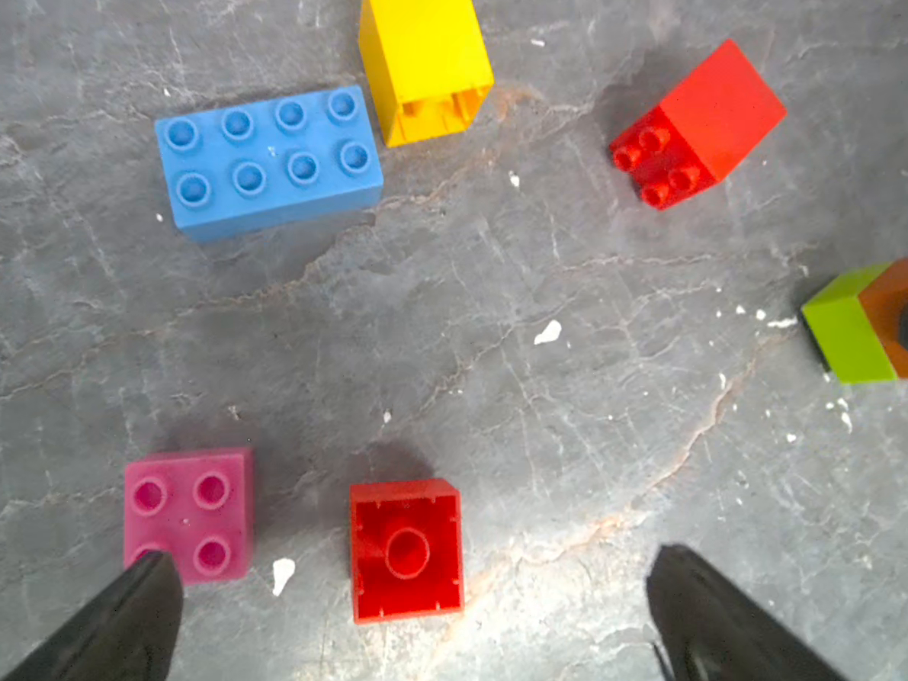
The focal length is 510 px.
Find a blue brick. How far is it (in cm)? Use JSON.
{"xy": [271, 161], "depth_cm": 15.7}
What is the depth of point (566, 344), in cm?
18.6
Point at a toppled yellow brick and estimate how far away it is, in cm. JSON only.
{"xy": [426, 50], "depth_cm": 15.7}
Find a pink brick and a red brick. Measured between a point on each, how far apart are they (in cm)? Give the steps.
Pink brick: pixel (189, 513), depth ~ 14.1 cm
Red brick: pixel (405, 550), depth ~ 15.0 cm
Gap in the image plane ~ 6.1 cm
Depth gap = 15.0 - 14.1 = 0.9 cm
Distance = sqrt(gap in the image plane**2 + depth gap**2) = sqrt(6.1**2 + 0.9**2) = 6.2 cm
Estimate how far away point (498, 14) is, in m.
0.197
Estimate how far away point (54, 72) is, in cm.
16.7
